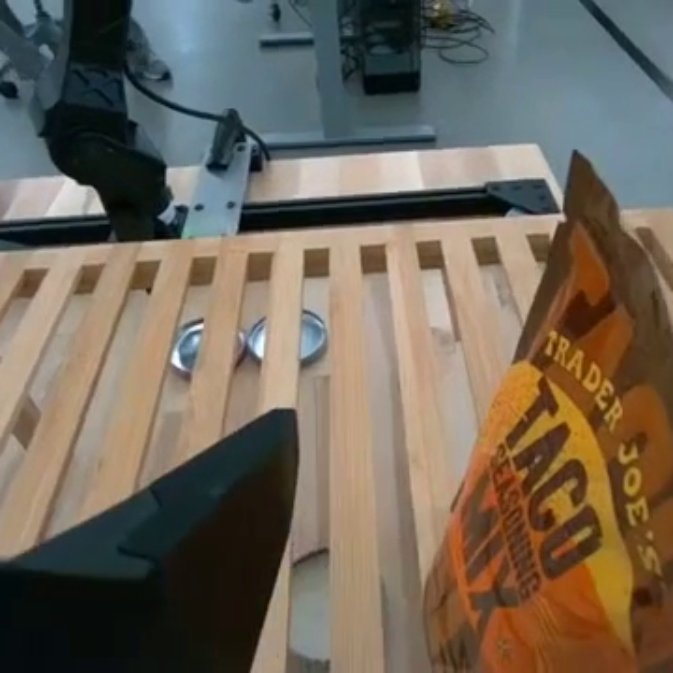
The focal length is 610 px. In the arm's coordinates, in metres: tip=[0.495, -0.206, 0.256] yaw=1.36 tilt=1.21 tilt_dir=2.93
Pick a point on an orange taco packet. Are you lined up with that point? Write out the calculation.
Orange taco packet: pixel (604, 466)
Where the gripper would land if it went straight down: (436, 634)
Gap right in the picture ≈ 0.018 m
Gap up in the picture ≈ -0.020 m (measured in the arm's xy plane; from this camera angle, the point appears above the landing spot)
Picture right, in the arm's axes = (cos(yaw), sin(yaw)) = (cos(1.36), sin(1.36)) = (0.209, 0.978)
Picture up, in the arm's axes = (-sin(yaw), cos(yaw)) = (-0.978, 0.209)
Move = gap right × picture right + gap up × picture up = 0.018 × (0.209, 0.978) + (-0.020) × (-0.978, 0.209) = (0.023, 0.013) m
Target = tip + move = (0.495, -0.206) + (0.023, 0.013) = (0.518, -0.193) m
Length of the move = √(0.023² + 0.013²) = 0.026 m
Lined up (within 0.02 m)? 0.026 ≥ 0.02, so no
